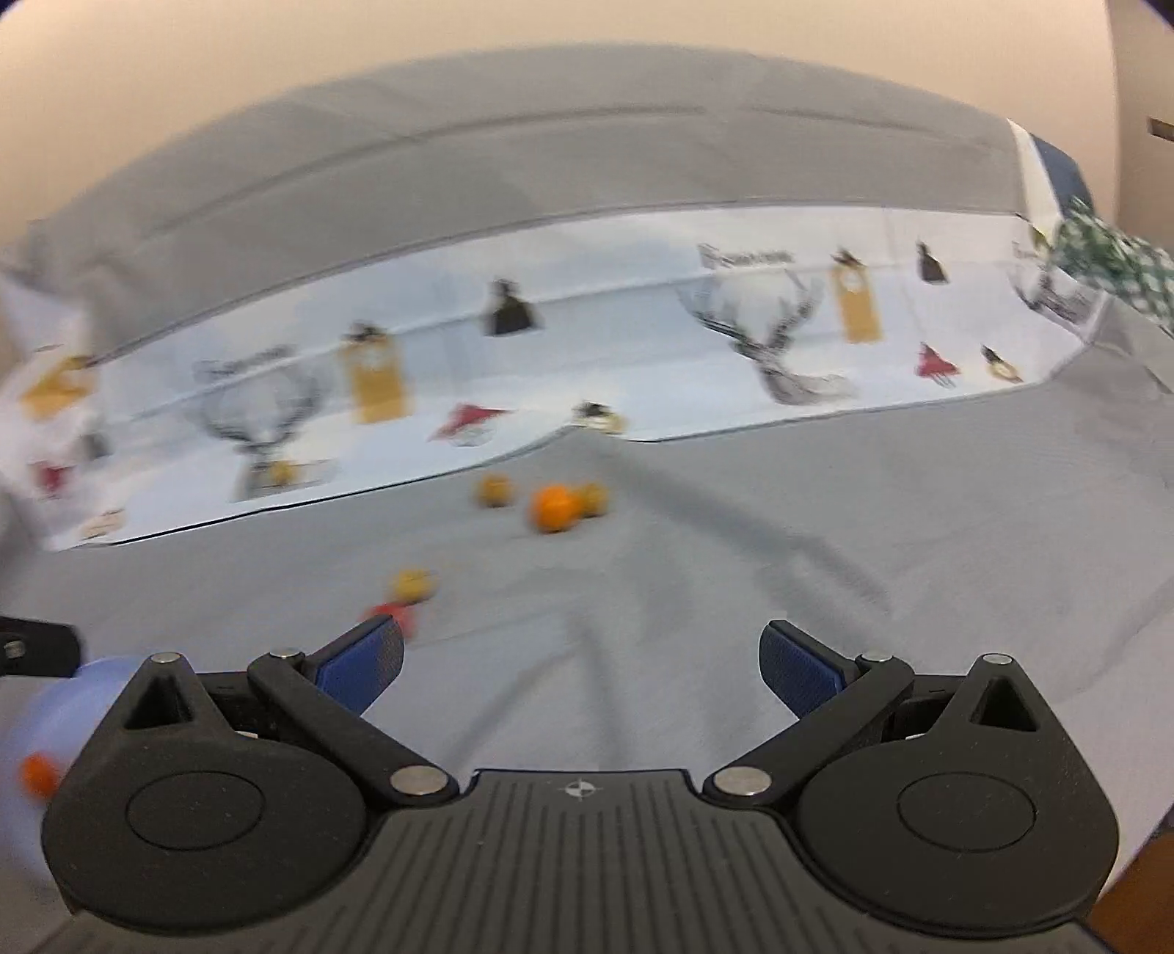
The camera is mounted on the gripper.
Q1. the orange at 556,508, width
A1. 0.039 m

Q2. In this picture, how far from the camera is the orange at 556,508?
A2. 0.426 m

